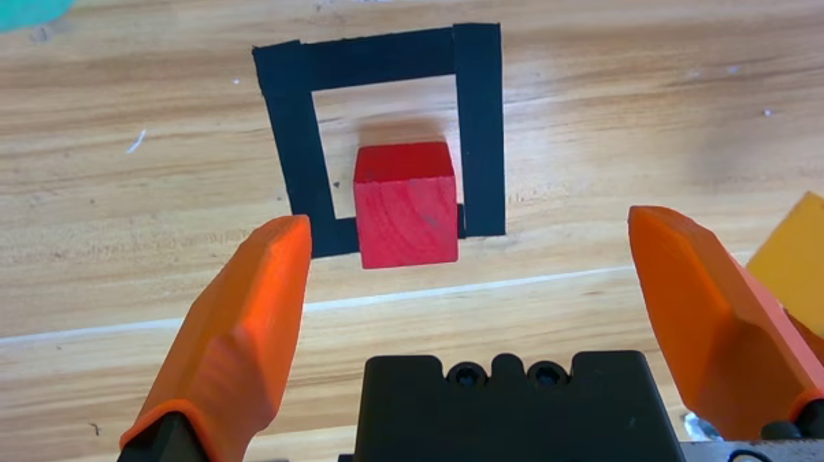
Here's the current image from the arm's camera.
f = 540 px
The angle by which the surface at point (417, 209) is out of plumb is 89°.
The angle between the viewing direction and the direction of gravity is 30°.
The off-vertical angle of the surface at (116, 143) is 90°.
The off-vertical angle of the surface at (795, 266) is 10°.
